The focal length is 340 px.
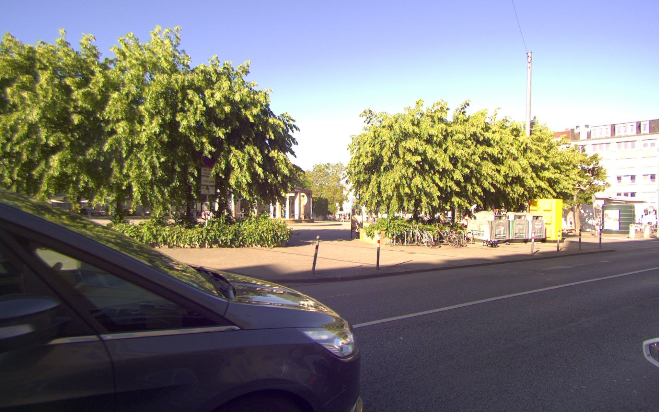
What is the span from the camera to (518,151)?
64.0 ft

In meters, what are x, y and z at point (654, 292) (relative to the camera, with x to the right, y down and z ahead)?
(6.24, 1.55, 6.54)

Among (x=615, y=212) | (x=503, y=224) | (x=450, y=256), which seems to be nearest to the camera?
(x=450, y=256)

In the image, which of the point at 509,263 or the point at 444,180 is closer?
the point at 509,263

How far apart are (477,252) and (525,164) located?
9.29 m

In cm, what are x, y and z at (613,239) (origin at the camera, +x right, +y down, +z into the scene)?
(1768, 189, 2120)

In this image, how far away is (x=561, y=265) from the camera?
10.4 metres

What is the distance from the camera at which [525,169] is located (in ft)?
63.1

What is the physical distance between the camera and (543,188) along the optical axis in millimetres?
20678

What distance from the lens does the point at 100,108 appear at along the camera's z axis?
11820 millimetres

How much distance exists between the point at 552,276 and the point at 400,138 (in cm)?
950

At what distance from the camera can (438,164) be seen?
1623 centimetres

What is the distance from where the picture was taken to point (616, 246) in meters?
17.2

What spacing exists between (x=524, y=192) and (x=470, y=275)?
12624mm

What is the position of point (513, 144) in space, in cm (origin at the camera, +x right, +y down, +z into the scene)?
(986, -335, 1839)

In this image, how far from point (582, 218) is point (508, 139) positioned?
84.9 feet

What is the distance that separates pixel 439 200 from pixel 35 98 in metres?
16.6

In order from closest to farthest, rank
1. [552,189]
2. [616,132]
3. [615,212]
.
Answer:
[552,189] < [615,212] < [616,132]

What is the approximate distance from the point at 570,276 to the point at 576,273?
0.60 metres

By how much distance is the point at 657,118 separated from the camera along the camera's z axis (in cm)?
6631

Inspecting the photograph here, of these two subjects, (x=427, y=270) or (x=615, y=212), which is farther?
(x=615, y=212)

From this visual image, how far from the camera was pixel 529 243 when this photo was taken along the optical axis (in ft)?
54.6

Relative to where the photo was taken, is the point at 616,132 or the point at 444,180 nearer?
the point at 444,180
